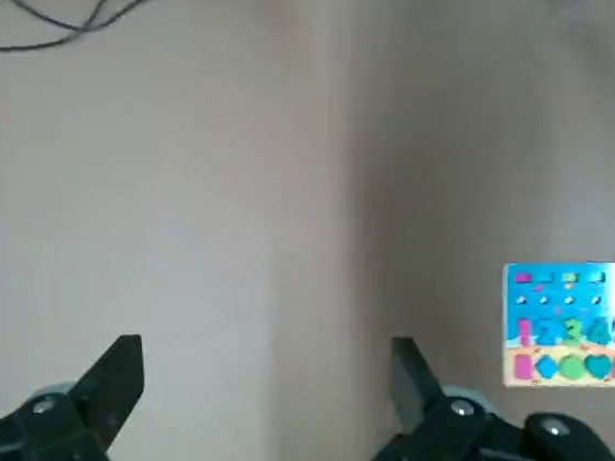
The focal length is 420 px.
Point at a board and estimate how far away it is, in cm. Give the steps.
Pixel: (569, 312)
Endpoints: (571, 263), (571, 385)
Apparent size = 385 - 263 = 122 px
True size ≈ 17.8 cm
Distance = focal length · true size / apparent size = 420 · 17.8 / 122 = 61.3 cm
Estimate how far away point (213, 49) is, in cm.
61.7
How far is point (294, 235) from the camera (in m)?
0.618
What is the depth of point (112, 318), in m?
0.618
